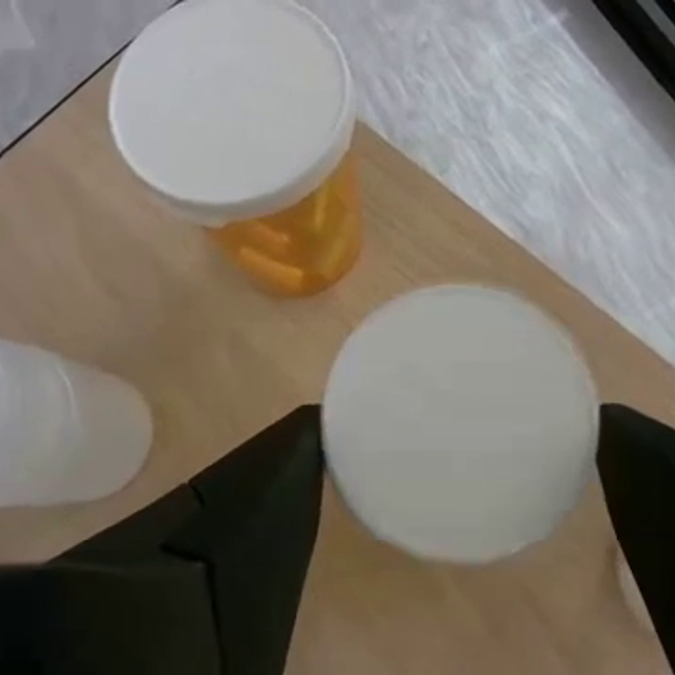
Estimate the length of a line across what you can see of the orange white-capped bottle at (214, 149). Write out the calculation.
Physical span ~ 4.0 cm
Edge pixels: (123, 155), (349, 141)
Span in the image = sqrt((349 - 123)**2 + (155 - 141)**2) = 226 px
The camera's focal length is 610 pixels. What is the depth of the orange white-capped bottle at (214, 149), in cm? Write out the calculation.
Distance = focal length * physical span / span in the image = 610 * 4.0 / 226 = 10.8 cm
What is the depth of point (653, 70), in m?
0.245
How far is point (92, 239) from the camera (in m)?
0.174
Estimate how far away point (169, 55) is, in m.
0.112
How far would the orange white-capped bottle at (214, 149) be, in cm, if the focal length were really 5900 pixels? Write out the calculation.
Distance = focal length * physical span / span in the image = 5900 * 4.0 / 226 = 104.4 cm
